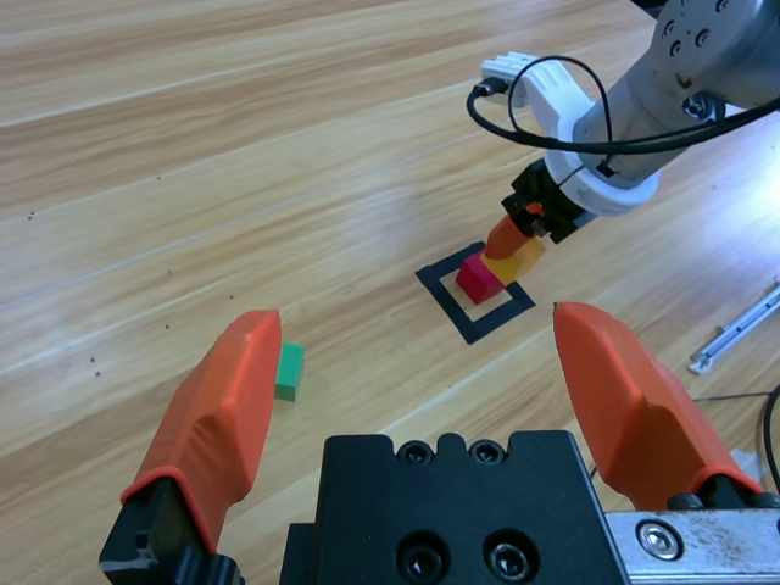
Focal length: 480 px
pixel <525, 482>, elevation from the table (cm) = 37.0
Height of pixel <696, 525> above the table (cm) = 37.4
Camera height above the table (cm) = 44.4
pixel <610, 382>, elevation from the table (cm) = 35.4
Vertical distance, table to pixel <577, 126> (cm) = 22.5
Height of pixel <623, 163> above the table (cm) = 23.1
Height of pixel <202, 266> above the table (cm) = 0.0
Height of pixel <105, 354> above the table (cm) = 0.0
